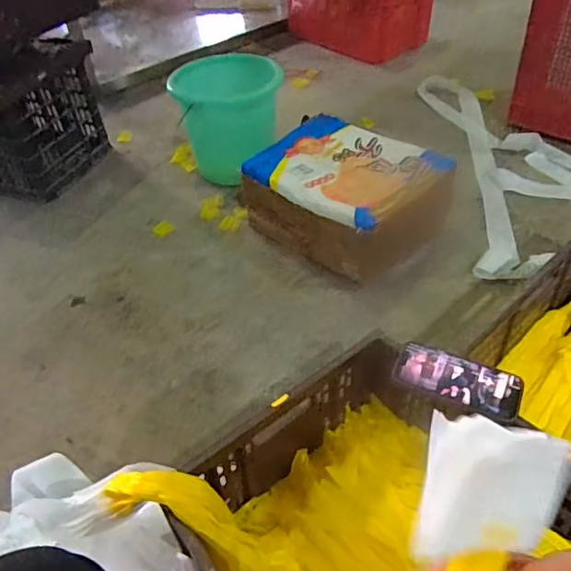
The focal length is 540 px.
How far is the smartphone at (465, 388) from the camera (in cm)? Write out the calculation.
Opposite edges: (398, 357), (519, 405)
True span parallel to the image plane: about 17.8 cm
Apparent span = sqrt((519 - 398)^2 + (405 - 357)^2) = 130 px
Depth = focal length * true span / apparent span = 540 * 17.8 / 130 = 73.9 cm
